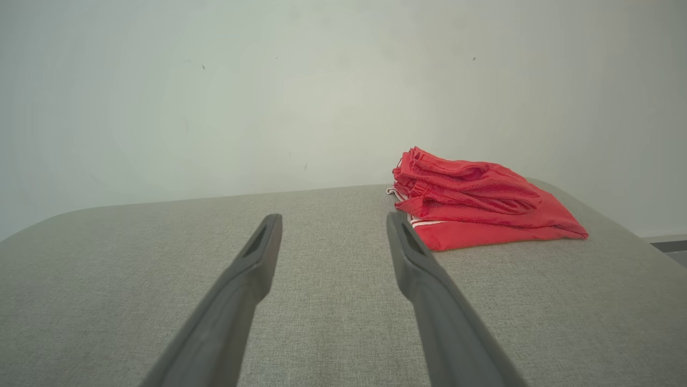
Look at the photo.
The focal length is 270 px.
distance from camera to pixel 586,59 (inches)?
About 20.9 in from the camera.
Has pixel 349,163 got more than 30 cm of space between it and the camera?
yes
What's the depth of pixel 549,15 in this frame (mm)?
Maybe 505 mm.
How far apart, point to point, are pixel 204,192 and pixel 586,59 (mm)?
Straight line: 929 mm.
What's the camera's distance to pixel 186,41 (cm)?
Pixel 186,41 sits about 54.9 cm away.
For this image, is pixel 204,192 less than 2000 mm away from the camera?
yes
